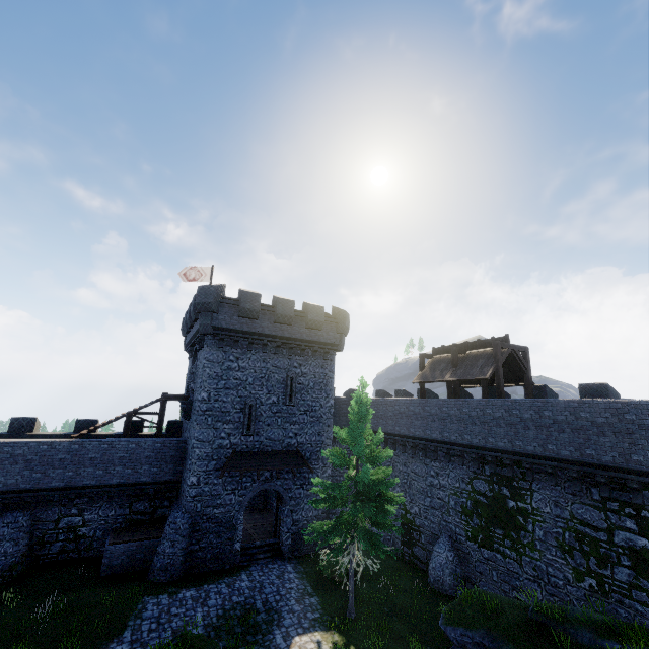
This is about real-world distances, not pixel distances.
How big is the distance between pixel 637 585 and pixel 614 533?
1.62 metres

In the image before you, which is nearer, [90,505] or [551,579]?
[551,579]

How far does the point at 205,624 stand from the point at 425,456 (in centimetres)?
1468

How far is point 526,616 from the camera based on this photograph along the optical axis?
11758 mm

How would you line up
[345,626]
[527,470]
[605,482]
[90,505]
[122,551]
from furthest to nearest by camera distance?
[90,505] > [122,551] > [527,470] > [345,626] > [605,482]

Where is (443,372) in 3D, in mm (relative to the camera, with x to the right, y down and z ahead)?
(7935, 3208, 21609)

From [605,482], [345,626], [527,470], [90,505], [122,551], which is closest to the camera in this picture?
[605,482]

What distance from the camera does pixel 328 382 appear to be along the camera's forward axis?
82.3 feet

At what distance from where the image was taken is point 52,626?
43.8 feet

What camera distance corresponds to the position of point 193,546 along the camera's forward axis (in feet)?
61.0

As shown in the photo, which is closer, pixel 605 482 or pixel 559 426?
pixel 605 482

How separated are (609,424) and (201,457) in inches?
815

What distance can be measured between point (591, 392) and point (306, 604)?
18.1 meters

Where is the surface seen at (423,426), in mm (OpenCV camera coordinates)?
(6598, 6801, 21656)

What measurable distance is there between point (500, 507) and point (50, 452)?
83.4 ft

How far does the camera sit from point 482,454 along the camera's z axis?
18.2 meters

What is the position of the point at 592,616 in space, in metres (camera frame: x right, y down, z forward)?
(8.79, 9.55, 10.63)

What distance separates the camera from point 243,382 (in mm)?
22047

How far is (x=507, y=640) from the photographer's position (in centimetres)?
1069

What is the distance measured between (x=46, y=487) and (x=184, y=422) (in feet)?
28.4

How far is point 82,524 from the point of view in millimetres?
19484

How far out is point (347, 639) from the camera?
1347 centimetres

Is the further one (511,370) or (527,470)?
(511,370)
